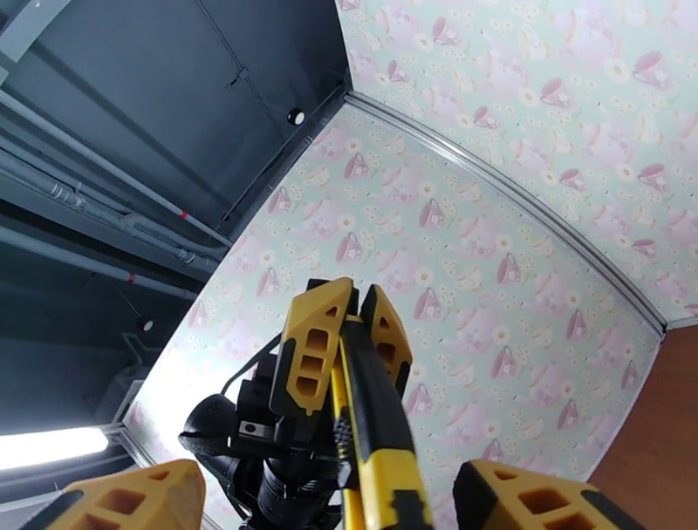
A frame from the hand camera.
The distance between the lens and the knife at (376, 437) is 3.4 in.
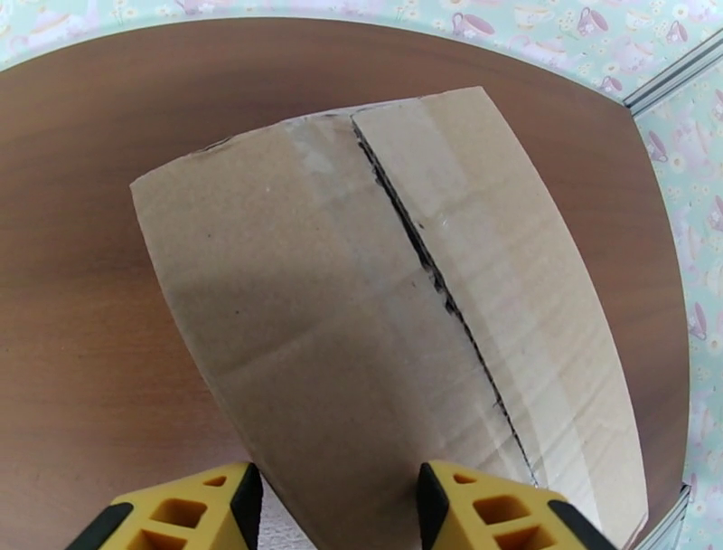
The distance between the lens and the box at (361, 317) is 3.7 in.
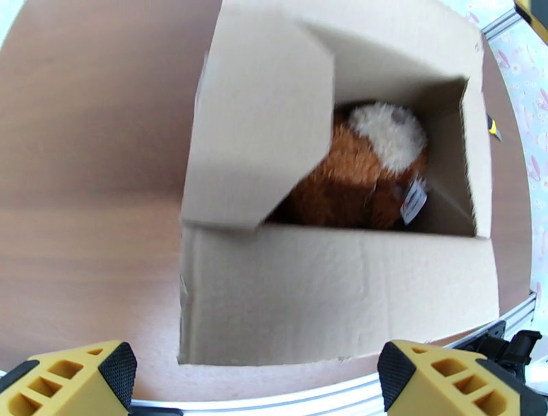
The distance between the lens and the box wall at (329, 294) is 5.6 in.
